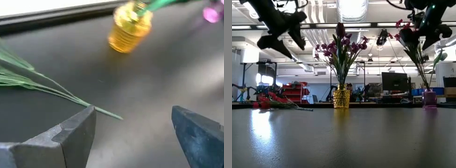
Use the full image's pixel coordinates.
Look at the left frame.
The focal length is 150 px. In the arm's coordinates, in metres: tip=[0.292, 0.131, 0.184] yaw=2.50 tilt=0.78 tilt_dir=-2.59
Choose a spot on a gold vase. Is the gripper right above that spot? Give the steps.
Gold vase: at (129, 32)
Going straight down, the gripper lands at: (91, 130)
Offset right in the picture ≈ 0.047 m
Offset up in the picture ≈ 0.178 m
Picture right, in the arm's axes = (cos(yaw), sin(yaw)) = (cos(2.50), sin(2.50)) = (-0.801, 0.598)
Picture up, in the arm's axes = (-sin(yaw), cos(yaw)) = (-0.598, -0.801)
Move = offset right * picture right + offset up * picture up = 0.047 * (-0.801, 0.598) + 0.178 * (-0.598, -0.801) = (-0.144, -0.114) m
Target = tip + move = (0.292, 0.131) + (-0.144, -0.114) = (0.148, 0.017) m
Distance to move = sqrt((-0.144)^2 + (-0.114)^2) = 0.184 m
Lined up (within 0.02 m)? 0.184 >= 0.02, so no
